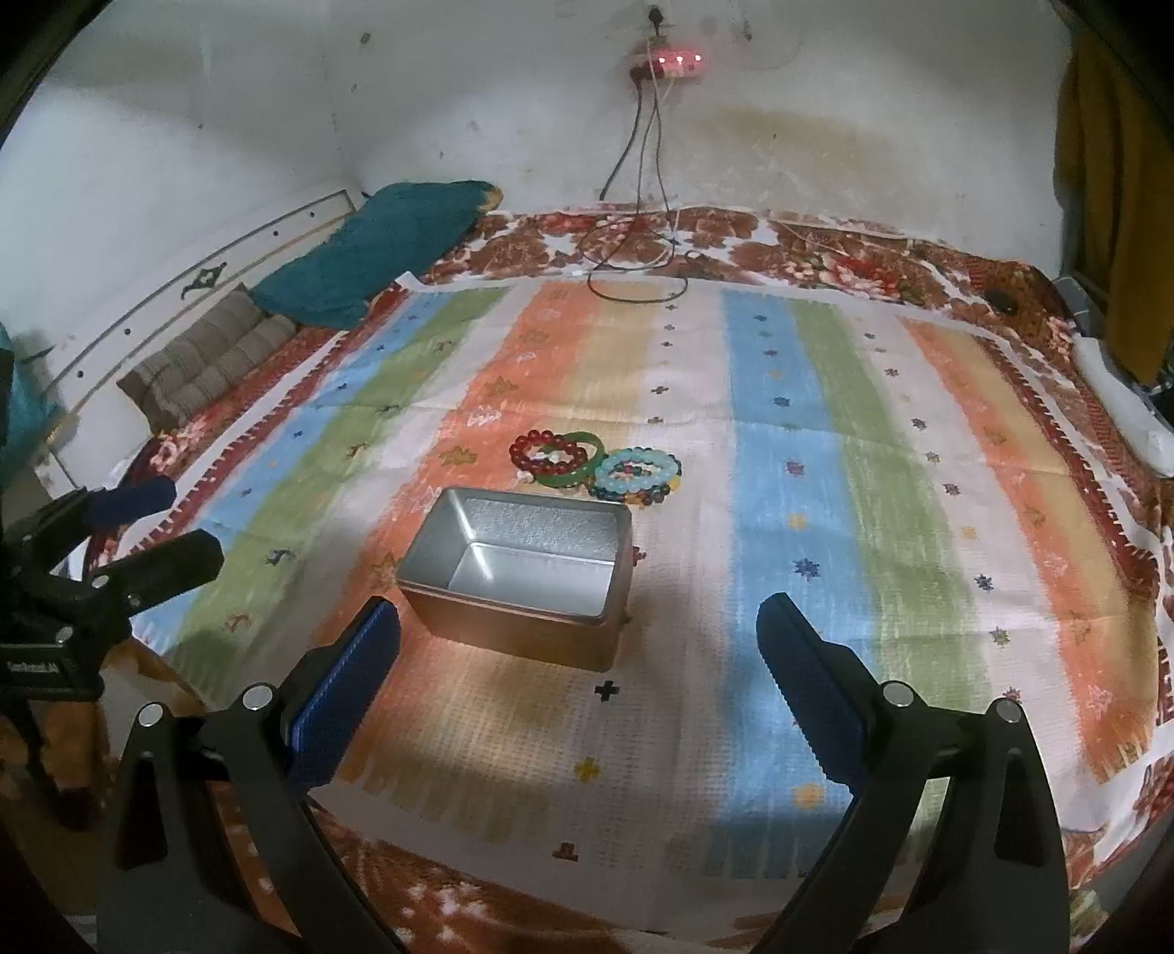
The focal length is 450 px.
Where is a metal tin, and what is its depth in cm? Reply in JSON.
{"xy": [523, 574], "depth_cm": 33.9}
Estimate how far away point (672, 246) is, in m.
0.840
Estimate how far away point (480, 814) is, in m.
0.202
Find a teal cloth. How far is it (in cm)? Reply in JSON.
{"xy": [409, 223], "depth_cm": 87.6}
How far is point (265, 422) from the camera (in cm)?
54.7
